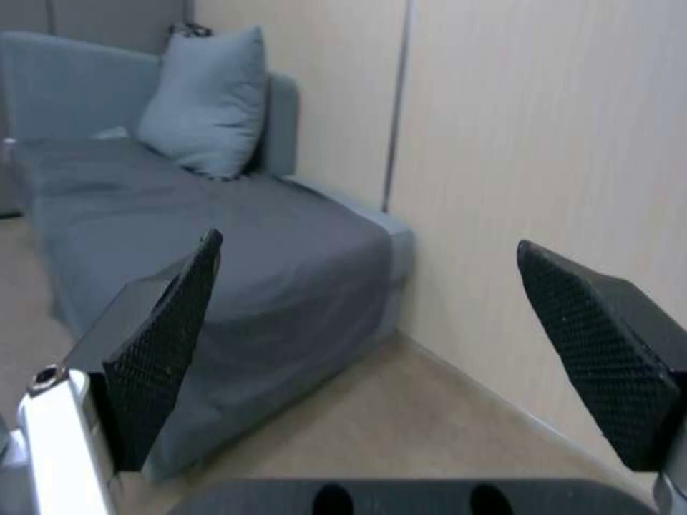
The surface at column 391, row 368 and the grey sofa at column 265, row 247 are 47.7 cm apart.
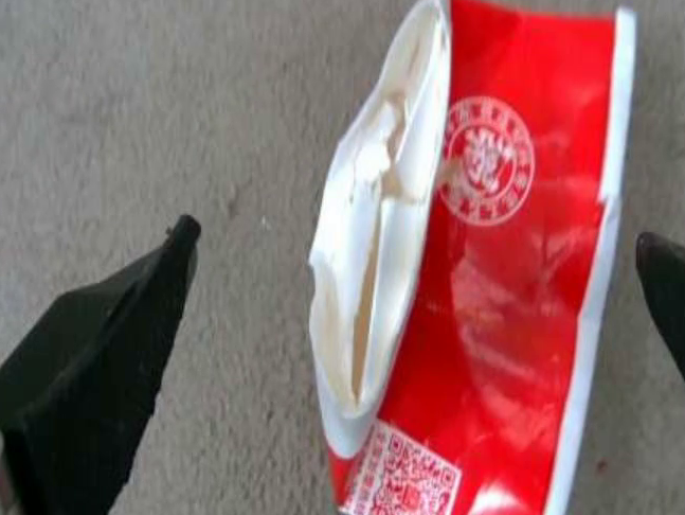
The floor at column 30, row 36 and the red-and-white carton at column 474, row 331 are 22.0 cm apart.
